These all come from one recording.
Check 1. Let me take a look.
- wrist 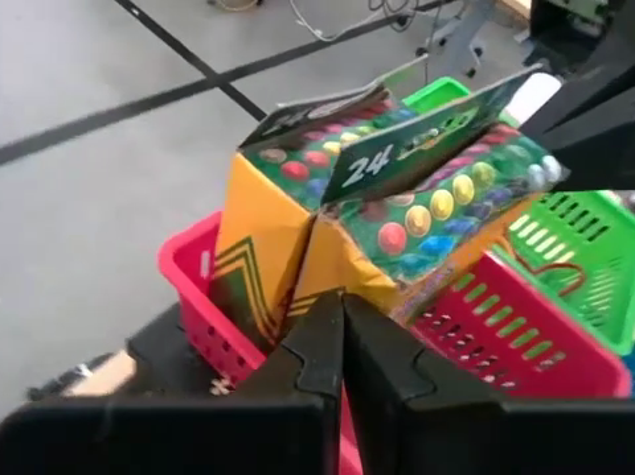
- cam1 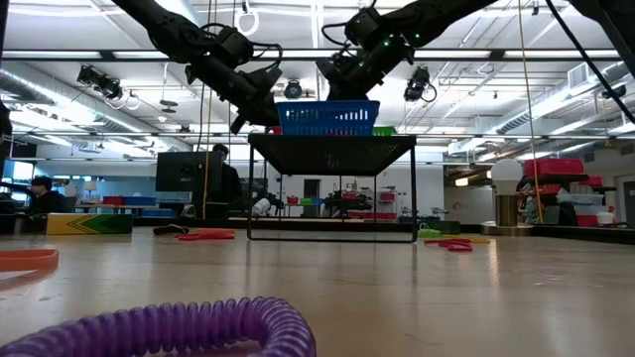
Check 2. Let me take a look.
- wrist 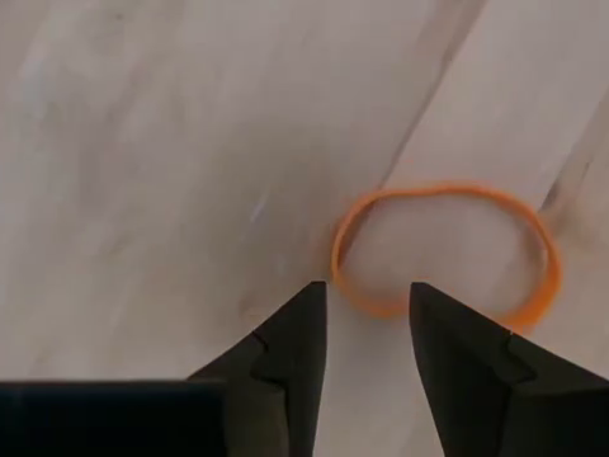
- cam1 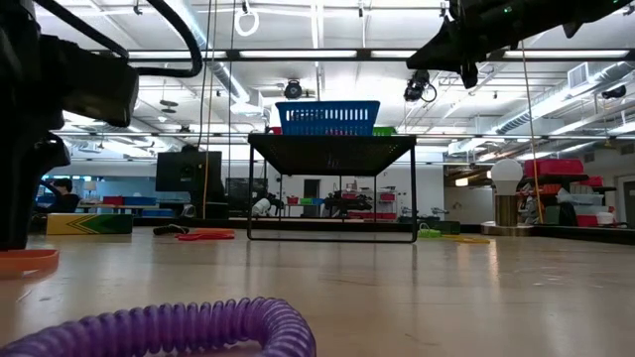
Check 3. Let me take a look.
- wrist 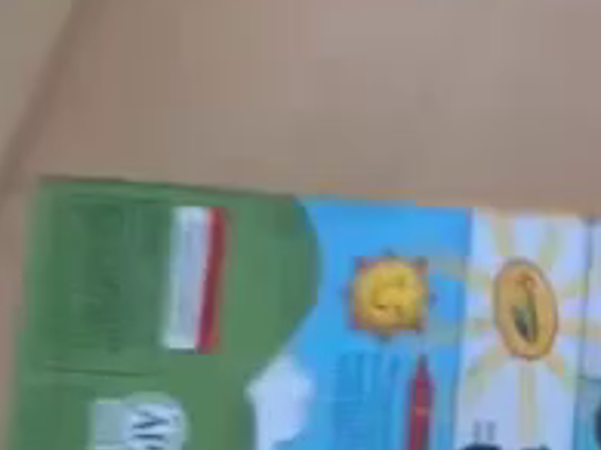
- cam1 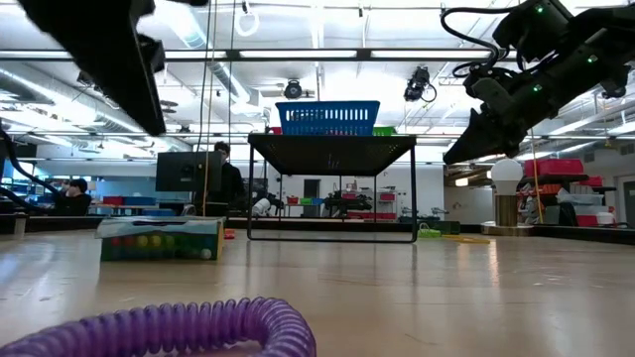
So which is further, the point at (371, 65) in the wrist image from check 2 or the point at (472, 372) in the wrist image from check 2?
the point at (371, 65) in the wrist image from check 2
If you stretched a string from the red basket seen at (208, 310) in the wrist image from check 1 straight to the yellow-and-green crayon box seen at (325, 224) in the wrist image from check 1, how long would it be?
5 centimeters
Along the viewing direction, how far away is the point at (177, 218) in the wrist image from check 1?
140 centimeters
